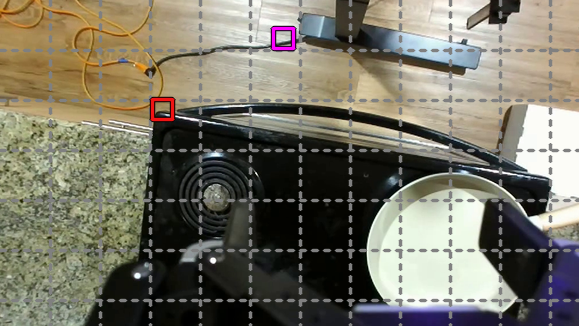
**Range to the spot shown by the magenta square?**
Depth: 164 cm.

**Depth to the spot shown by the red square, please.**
Roughly 172 cm from the viewpoint.

